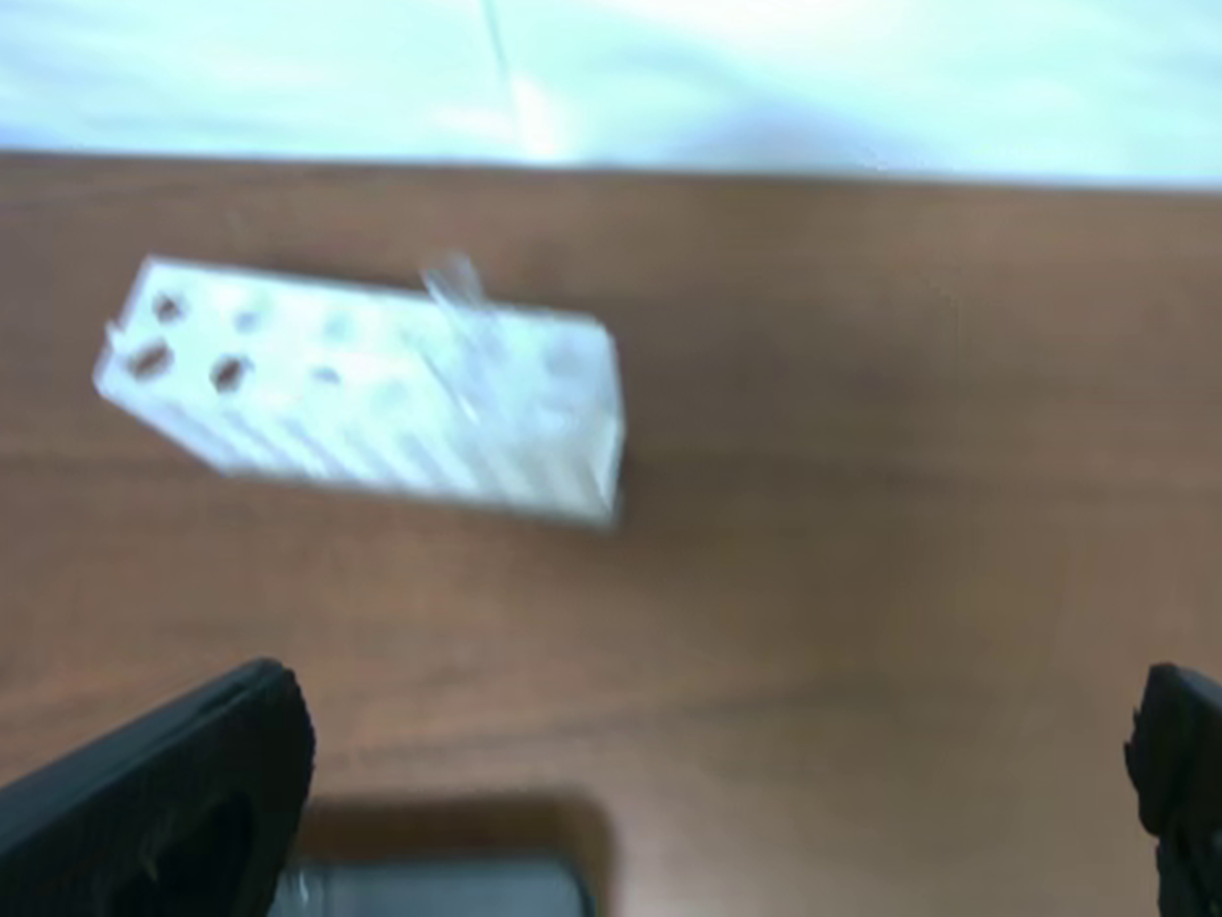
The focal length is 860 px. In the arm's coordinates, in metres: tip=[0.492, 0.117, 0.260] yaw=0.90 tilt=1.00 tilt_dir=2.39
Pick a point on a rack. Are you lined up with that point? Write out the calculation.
Rack: pixel (369, 395)
Where the gripper would land, going straight down: (693, 781)
Error right in the picture ≈ -0.124 m
Error up in the picture ≈ 0.125 m
Picture right, in the arm's axes = (cos(yaw), sin(yaw)) = (cos(0.90), sin(0.90)) = (0.622, 0.783)
Picture up, in the arm's axes = (-sin(yaw), cos(yaw)) = (-0.783, 0.622)
Move = error right × picture right + error up × picture up = -0.124 × (0.622, 0.783) + 0.125 × (-0.783, 0.622) = (-0.175, -0.019) m
New position = tip + move = (0.492, 0.117) + (-0.175, -0.019) = (0.317, 0.098) m
Distance to move = √((-0.175)² + (-0.019)²) = 0.176 m
Lined up (within 0.02 m)? 0.176 ≥ 0.02, so no
